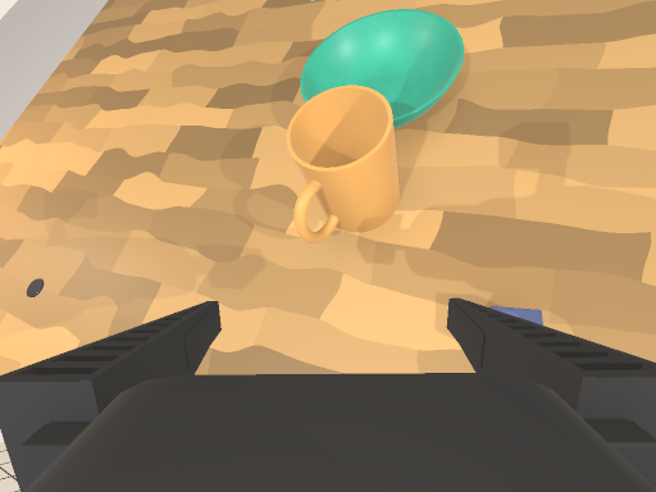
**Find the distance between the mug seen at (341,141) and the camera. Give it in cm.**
27.3 centimeters

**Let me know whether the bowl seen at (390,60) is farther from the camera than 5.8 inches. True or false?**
true

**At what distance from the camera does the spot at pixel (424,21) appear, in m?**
0.312 meters

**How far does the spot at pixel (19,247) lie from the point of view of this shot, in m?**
0.414 meters

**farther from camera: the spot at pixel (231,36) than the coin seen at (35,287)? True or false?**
true

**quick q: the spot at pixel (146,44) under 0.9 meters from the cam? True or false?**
true

